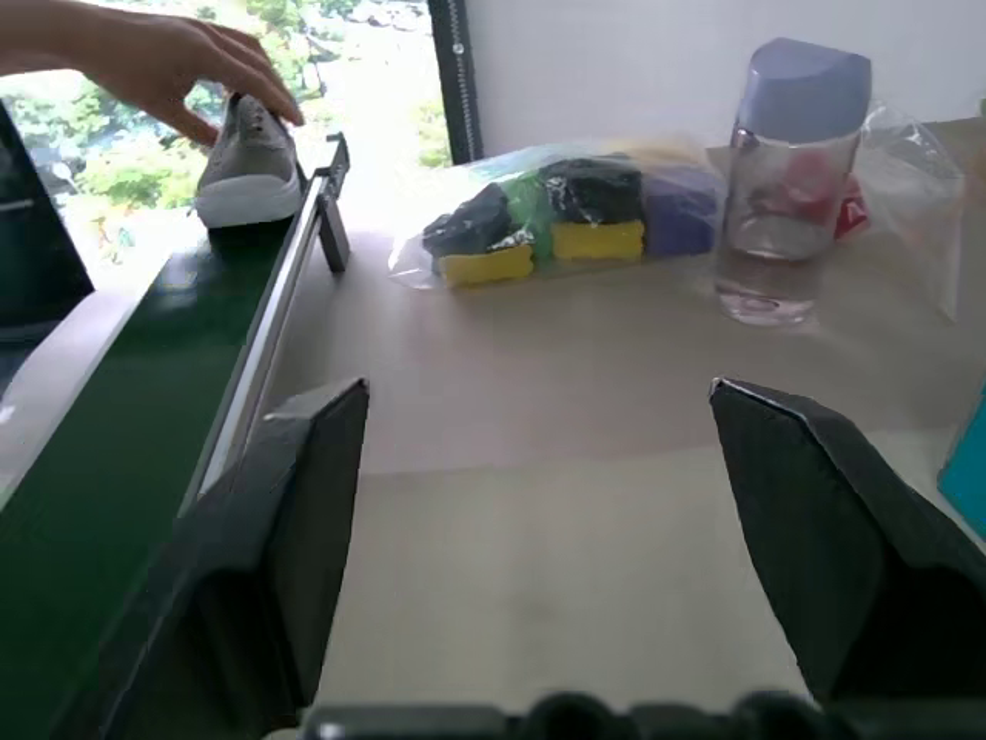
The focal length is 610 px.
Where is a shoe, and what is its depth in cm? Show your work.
Pixel: (248, 185)
Edge pixels: (207, 164), (294, 153)
Apparent size = sqrt((294 - 207)^2 + (164 - 153)^2) = 88 px
True size ≈ 6.1 cm
Distance = focal length * true size / apparent size = 610 * 6.1 / 88 = 42.3 cm
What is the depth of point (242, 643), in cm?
6.4
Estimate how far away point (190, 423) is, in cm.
25.9
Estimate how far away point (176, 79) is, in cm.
45.9
